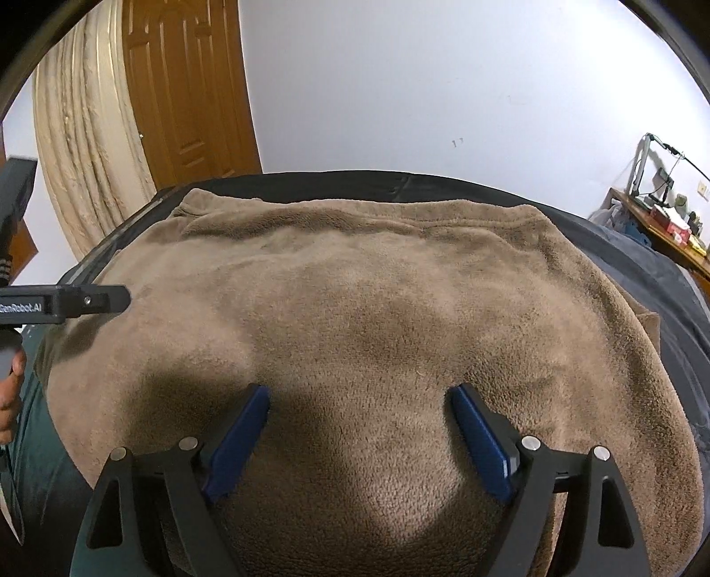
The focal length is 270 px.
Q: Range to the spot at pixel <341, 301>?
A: 12.3 cm.
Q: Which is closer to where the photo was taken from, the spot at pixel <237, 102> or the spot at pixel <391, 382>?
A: The spot at pixel <391, 382>.
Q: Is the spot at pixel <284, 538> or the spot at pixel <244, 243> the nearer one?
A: The spot at pixel <284, 538>.
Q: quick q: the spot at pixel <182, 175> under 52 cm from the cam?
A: No.
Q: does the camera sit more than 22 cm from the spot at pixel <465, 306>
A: No.
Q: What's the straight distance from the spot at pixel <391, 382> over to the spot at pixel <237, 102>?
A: 185.2 cm.
